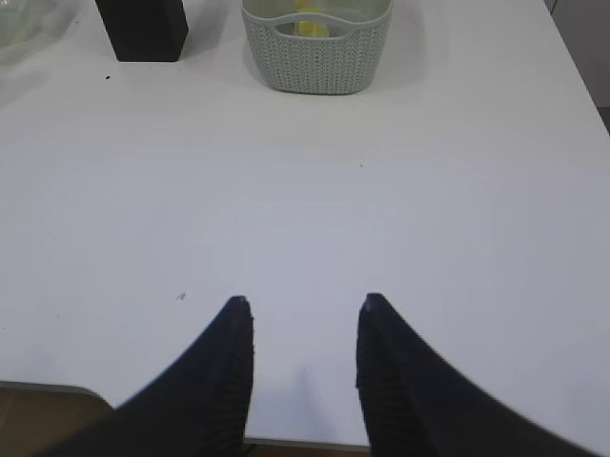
[INFO] point <170, 391> depth: 76 mm.
[INFO] viewer distance to point <291, 142>: 468 mm.
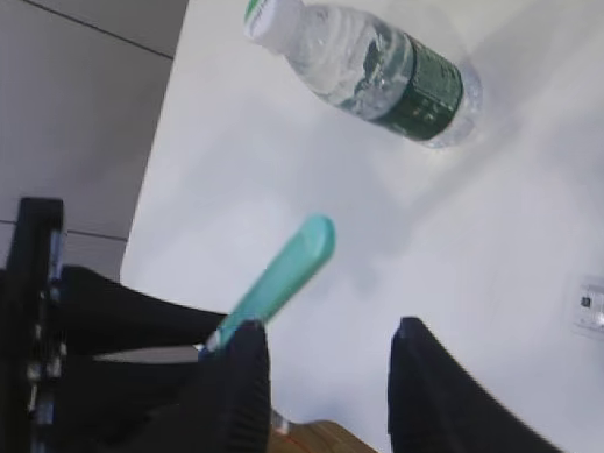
[INFO] point <334, 192> depth: 503 mm.
[INFO] viewer distance to point <339, 77>: 332 mm.
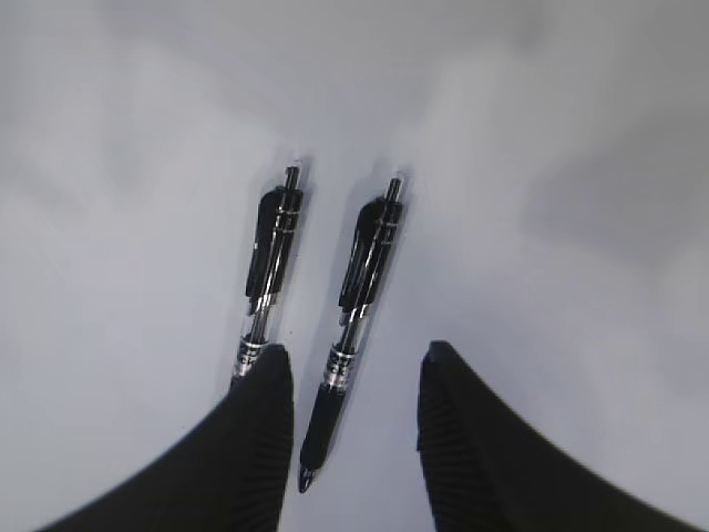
[INFO] point <341, 501> depth: 255 mm.
[INFO] viewer distance to point <103, 243>: 225 mm.
